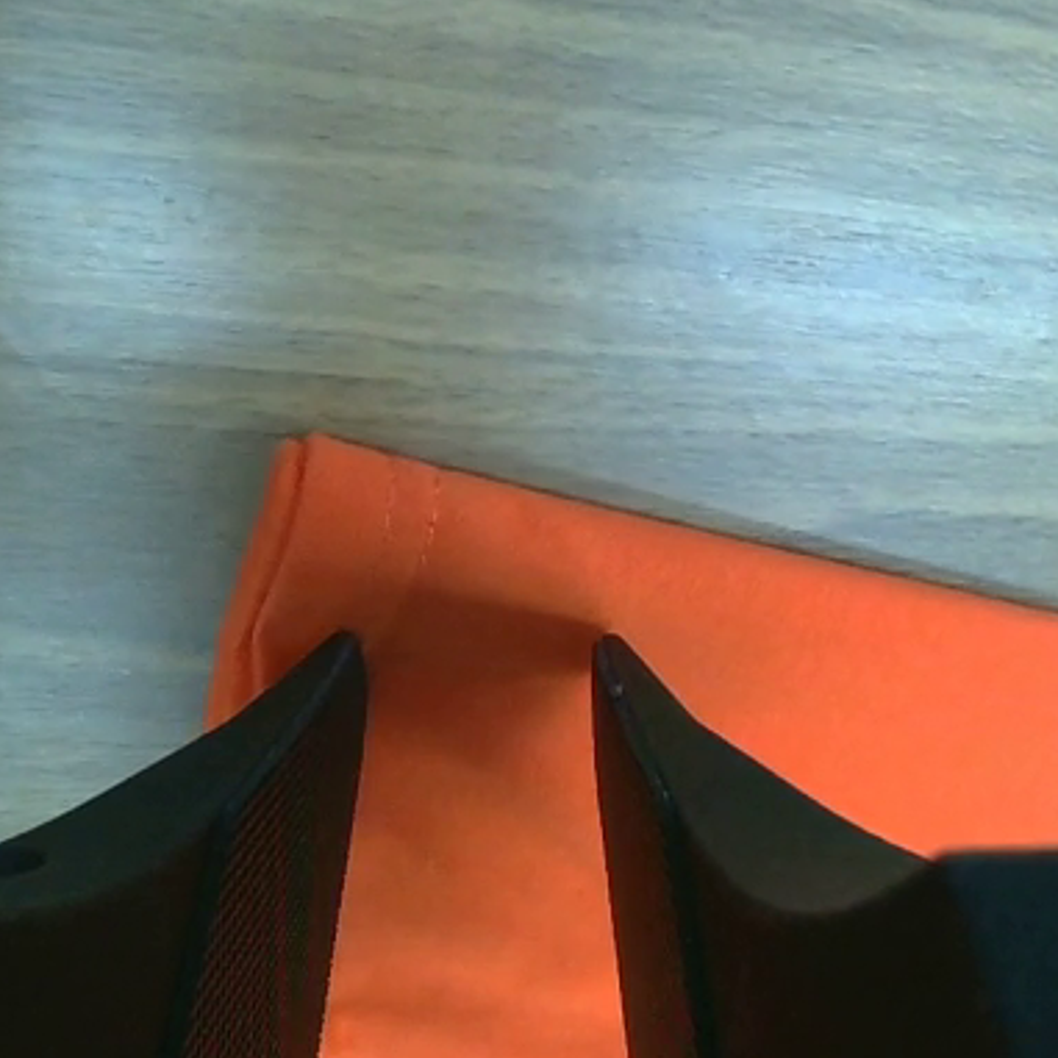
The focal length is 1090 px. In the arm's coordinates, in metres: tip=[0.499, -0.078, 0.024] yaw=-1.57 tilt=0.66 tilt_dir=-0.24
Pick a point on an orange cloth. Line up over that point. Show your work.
Orange cloth: pixel (948, 717)
Going straight down, the gripper lands at: (462, 615)
Gap right in the image ~ 0.081 m
Gap up in the image ~ -0.024 m
Image right, in the arm's axes = (cos(yaw), sin(yaw)) = (cos(-1.57), sin(-1.57)) = (0.001, -1.000)
Image up, in the arm's axes = (-sin(yaw), cos(yaw)) = (1.000, 0.001)
Move = gap right * image right + gap up * image up = 0.081 * (0.001, -1.000) + (-0.024) * (1.000, 0.001) = (-0.024, -0.081) m
Goal = tip + move = (0.499, -0.078) + (-0.024, -0.081) = (0.475, -0.159) m
Distance to move = sqrt((-0.024)**2 + (-0.081)**2) = 0.084 m
Lined up already (within 0.02 m)? 0.084 >= 0.02, so no
